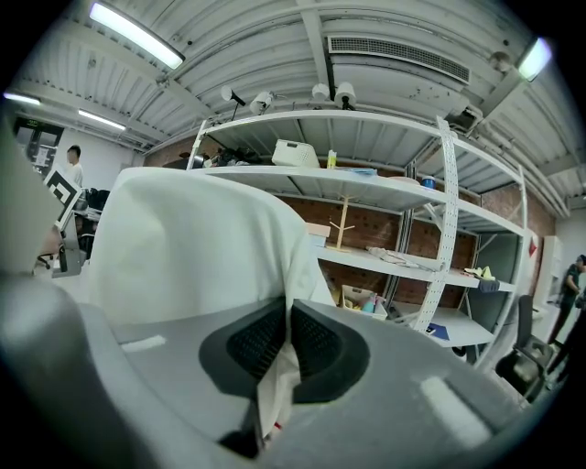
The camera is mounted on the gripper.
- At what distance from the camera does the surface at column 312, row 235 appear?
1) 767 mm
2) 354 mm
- 1
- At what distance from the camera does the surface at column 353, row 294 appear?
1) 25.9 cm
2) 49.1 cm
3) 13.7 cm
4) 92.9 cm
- 4
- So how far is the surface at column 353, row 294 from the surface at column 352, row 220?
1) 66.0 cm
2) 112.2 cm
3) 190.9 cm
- 1
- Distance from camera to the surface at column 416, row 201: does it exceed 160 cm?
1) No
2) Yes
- 1
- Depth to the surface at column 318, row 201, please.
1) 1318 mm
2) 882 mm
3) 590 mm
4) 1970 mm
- 1
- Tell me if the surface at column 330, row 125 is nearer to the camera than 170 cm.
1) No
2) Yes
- 2
